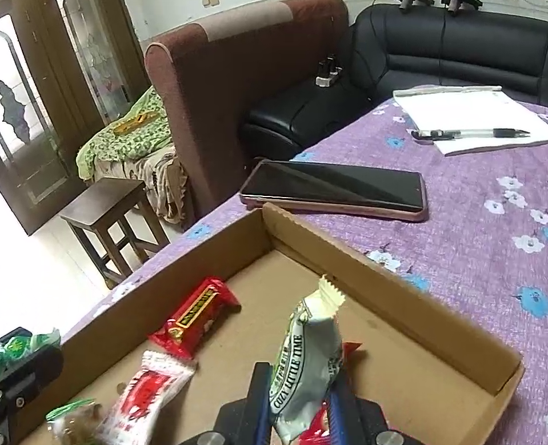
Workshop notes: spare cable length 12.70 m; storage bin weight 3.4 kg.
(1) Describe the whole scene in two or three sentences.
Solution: An open cardboard box holding several small wrapped packets sits on a table with a purple floral covering, and a dark gripper reaches into the box. A phone lies just behind the box, with white paper and a pen further back. Beyond the table are a black and brown sofa, a small wooden stool and a door with curtains.
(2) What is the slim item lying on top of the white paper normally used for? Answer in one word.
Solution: Writing
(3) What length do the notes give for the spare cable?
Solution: 12.70 m
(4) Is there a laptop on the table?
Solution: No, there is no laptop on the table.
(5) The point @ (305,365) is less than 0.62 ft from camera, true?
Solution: Yes.
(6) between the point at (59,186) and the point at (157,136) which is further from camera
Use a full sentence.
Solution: Between the point at (157,136) and the point at (59,186), the one that lies farther from the camera is the point at (59,186).
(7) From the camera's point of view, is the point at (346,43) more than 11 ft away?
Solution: No.
